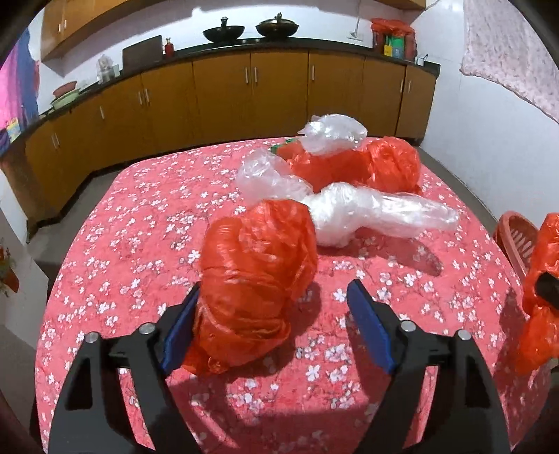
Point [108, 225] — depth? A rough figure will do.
Looks like 8 in.
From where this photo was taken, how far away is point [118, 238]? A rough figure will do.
Maybe 7 in.
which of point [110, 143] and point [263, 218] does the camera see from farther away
Point [110, 143].
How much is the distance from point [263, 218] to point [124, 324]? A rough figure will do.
5 in or so.
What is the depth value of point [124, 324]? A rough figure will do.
5 in, roughly.
